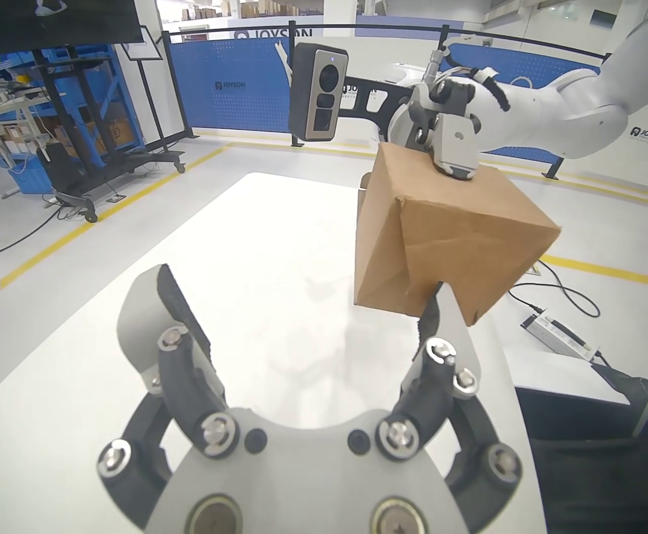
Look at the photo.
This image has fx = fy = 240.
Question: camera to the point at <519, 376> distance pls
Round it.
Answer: About 54cm.

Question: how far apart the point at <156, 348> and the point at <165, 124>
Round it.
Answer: About 361cm.

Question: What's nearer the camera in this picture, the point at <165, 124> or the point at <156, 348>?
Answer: The point at <156, 348>.

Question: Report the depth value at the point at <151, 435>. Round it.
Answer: About 7cm.

